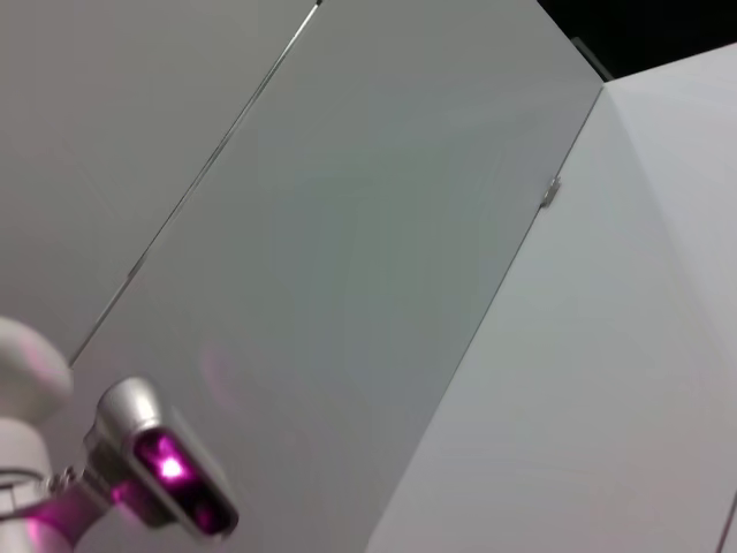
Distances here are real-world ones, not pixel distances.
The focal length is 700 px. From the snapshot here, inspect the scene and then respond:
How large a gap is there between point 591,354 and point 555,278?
13.9 centimetres

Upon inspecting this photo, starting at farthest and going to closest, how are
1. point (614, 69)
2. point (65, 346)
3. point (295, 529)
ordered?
1. point (614, 69)
2. point (295, 529)
3. point (65, 346)

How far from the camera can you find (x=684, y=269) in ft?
2.354

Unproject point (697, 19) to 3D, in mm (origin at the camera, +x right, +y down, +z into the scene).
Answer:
(1169, -946, 2564)

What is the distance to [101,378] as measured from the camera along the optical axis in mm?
672

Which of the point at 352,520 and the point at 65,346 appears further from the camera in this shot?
the point at 352,520

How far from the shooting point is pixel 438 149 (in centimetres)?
87.3

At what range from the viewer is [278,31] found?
0.765 metres

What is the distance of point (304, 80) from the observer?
782mm

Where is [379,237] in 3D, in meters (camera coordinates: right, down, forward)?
(0.004, -0.049, 0.834)

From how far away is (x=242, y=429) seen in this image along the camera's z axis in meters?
0.749

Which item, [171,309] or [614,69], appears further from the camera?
[614,69]

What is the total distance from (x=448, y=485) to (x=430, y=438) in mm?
80

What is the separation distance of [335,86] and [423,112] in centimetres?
12.1

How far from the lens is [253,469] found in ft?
2.480

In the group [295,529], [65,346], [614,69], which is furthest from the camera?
[614,69]

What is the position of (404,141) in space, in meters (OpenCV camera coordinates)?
(0.035, -0.167, 0.849)

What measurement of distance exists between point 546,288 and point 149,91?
1.654 ft

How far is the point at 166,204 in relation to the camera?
708 millimetres

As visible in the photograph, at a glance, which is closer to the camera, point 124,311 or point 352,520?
point 124,311

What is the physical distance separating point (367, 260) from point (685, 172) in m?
0.374

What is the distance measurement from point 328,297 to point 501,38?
419 millimetres

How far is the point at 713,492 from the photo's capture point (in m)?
0.566
